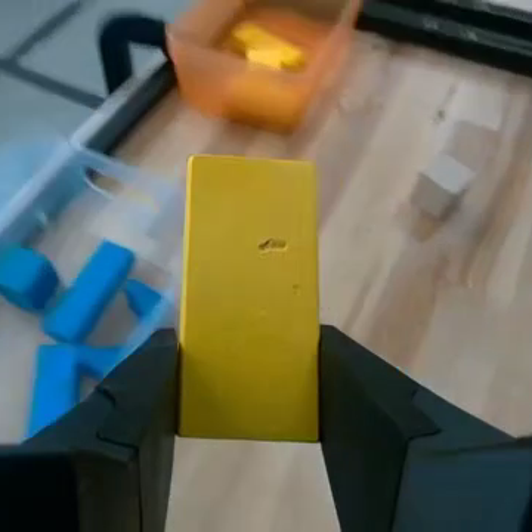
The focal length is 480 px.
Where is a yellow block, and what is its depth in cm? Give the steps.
Position in the image: (249, 399)
Opposite edges: (247, 438), (252, 161)
Apparent size = √((252 − 247)² + (438 − 161)²) = 277 px
True size ≈ 5.6 cm
Distance = focal length × true size ÷ apparent size = 480 × 5.6 ÷ 277 = 9.7 cm
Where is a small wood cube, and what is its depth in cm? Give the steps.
Position in the image: (445, 178)
Opposite edges: (424, 210), (457, 161)
Apparent size = √((457 − 424)² + (210 − 161)²) = 59 px
True size ≈ 4.1 cm
Distance = focal length × true size ÷ apparent size = 480 × 4.1 ÷ 59 = 33.4 cm
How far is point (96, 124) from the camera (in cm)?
41.0
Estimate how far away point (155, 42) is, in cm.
45.3
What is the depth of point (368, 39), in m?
0.490
